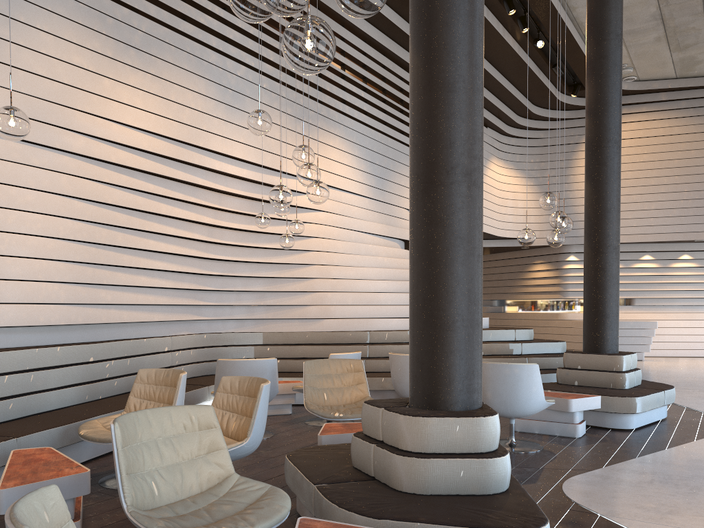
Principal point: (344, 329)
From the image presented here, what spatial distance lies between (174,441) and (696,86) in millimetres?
14336

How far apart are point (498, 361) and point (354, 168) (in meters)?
3.41

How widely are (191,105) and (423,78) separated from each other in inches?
151

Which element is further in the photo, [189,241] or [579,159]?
[579,159]

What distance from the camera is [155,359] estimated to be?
6.53m

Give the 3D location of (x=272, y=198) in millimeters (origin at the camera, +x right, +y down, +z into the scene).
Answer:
(-504, -915, 4225)

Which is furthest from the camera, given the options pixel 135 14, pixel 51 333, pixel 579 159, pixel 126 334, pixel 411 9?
pixel 579 159

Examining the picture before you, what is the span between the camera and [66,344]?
208 inches

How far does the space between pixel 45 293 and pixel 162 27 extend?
2832 mm

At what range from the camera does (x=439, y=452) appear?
2.82 meters

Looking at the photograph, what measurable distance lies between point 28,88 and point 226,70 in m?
2.37

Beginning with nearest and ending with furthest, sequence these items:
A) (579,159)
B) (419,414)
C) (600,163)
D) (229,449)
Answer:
(419,414)
(229,449)
(600,163)
(579,159)

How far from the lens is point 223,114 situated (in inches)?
256

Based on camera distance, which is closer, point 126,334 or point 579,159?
point 126,334

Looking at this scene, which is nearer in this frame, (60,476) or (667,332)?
(60,476)

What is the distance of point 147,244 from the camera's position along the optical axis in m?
6.02

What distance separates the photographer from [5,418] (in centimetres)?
449

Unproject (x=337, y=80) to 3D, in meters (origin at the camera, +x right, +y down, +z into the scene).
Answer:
(-0.11, -3.43, 8.33)

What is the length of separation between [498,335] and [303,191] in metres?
3.42

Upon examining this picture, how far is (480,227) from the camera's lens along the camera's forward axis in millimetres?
3033

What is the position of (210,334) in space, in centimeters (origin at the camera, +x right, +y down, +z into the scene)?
(-170, 6, 763)

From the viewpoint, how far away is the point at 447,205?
294cm

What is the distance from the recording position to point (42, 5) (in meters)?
4.79
